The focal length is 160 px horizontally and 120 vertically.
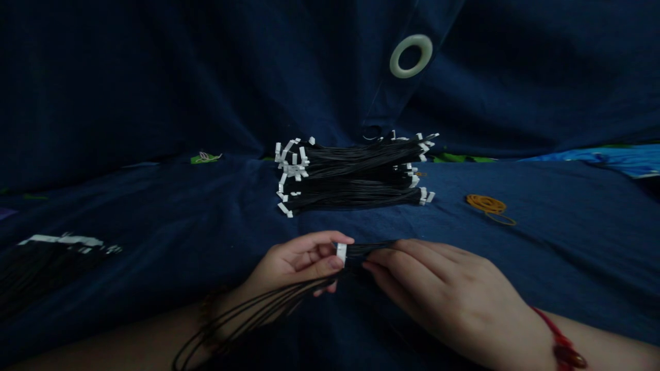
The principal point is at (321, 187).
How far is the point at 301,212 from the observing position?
301mm

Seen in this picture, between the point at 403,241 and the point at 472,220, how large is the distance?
0.801 feet

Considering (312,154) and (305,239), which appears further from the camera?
(312,154)

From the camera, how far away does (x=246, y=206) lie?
12.60 inches

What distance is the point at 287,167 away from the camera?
346 mm

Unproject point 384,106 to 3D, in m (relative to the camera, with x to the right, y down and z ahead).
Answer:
(0.141, -0.241, 0.367)

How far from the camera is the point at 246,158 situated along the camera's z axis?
47.4 cm

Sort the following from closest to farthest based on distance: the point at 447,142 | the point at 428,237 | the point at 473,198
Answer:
the point at 428,237, the point at 473,198, the point at 447,142

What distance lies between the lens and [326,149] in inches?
12.71

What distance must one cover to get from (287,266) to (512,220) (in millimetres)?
385

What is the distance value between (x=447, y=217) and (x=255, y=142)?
478mm

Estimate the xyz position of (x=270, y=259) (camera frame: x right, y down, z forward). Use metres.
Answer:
(-0.049, 0.093, 0.158)

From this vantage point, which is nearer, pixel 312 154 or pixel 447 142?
pixel 312 154

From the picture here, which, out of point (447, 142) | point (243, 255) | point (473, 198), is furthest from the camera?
point (447, 142)

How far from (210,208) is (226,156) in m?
0.254

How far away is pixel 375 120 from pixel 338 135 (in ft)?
0.325

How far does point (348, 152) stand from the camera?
33.2 centimetres

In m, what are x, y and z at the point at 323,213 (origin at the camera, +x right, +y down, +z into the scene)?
(0.004, 0.065, 0.303)

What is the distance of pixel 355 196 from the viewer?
12.30 inches

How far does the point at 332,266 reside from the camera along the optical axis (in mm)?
147

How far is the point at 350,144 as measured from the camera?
1.477 feet

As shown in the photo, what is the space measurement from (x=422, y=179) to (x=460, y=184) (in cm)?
7.9
